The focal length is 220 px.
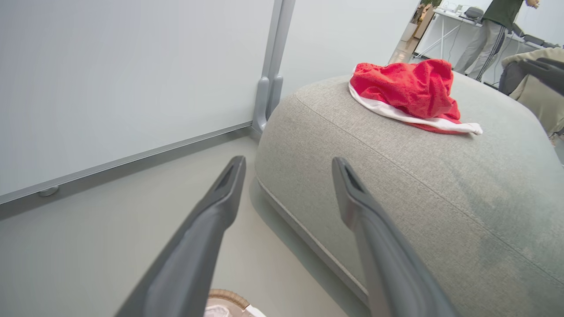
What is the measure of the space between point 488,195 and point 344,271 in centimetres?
24.9

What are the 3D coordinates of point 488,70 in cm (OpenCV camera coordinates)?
(245.1, -96.2, 244.3)

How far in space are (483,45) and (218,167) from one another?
3.130m

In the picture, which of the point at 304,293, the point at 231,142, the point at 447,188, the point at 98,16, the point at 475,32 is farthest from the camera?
the point at 475,32

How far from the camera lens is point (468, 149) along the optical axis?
32.5 cm

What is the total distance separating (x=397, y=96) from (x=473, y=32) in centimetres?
334.7

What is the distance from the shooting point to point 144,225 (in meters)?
0.465

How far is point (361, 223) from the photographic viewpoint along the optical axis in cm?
7.4

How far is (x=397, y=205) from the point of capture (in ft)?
0.955

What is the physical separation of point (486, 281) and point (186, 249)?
1.142ft

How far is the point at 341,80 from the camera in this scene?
1.523ft

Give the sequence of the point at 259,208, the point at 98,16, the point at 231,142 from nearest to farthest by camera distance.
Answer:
the point at 98,16
the point at 259,208
the point at 231,142

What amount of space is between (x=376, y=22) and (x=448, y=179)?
897mm

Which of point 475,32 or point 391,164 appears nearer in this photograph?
point 391,164

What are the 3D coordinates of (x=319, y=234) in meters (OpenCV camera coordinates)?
(0.070, 0.154, 0.402)

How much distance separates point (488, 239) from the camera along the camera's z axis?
0.245m

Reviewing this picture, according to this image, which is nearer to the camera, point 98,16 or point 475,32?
point 98,16

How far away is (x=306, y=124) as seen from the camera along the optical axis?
375 millimetres

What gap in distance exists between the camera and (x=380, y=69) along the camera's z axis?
387 millimetres

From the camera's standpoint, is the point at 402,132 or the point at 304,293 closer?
the point at 402,132

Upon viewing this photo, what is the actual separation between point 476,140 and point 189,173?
64.6cm

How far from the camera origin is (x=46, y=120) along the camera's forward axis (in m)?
0.352

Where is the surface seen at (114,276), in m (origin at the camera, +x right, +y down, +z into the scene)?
(-0.311, 0.231, 0.382)
